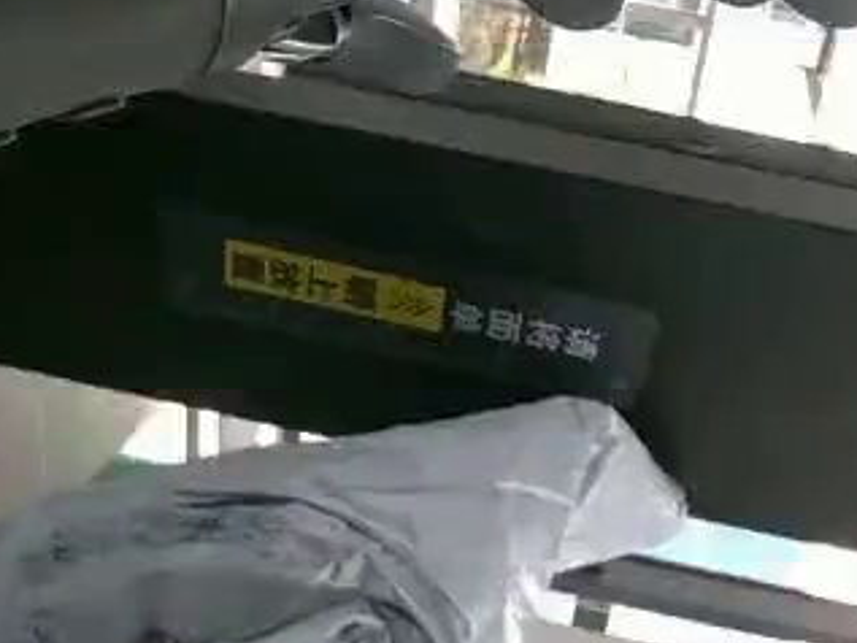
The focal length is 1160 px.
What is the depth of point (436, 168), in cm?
45.5
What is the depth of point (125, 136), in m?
0.472
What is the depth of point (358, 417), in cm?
51.2
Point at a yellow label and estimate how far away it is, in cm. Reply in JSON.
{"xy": [277, 274], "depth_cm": 48.8}
